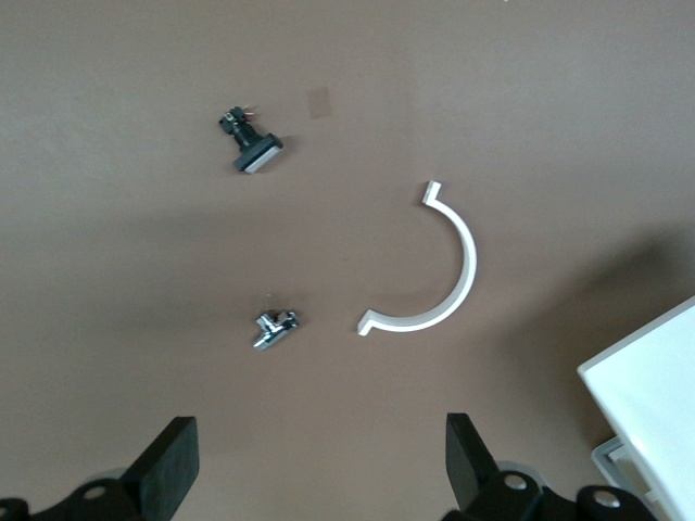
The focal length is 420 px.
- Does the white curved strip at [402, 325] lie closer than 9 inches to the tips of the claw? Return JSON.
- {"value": false}
